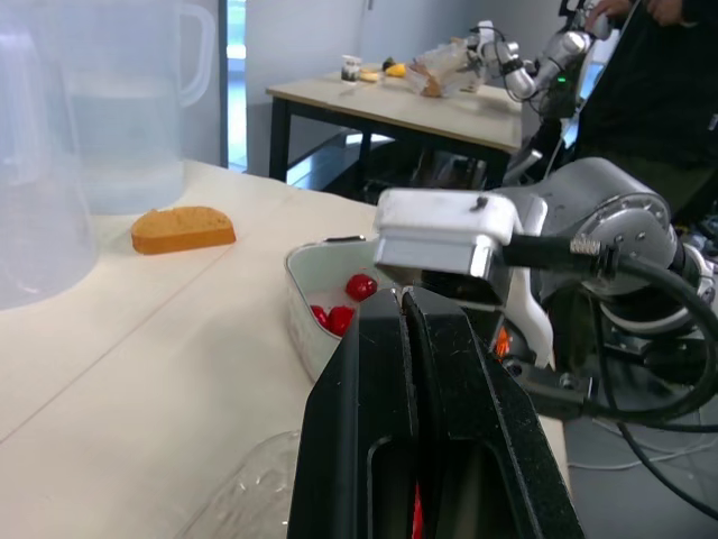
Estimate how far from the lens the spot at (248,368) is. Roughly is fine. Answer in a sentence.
It's 39 cm away.
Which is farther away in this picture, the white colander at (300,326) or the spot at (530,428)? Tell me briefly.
The white colander at (300,326), by depth.
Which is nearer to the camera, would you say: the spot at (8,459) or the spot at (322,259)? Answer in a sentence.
The spot at (8,459) is nearer the lens.
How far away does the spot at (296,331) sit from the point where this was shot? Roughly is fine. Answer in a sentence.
It's 39 cm away.
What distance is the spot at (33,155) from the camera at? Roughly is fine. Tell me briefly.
Close to 36 cm.
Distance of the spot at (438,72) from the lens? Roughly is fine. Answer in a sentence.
That's 151 cm.
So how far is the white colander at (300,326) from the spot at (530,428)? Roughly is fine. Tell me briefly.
About 33 cm apart.
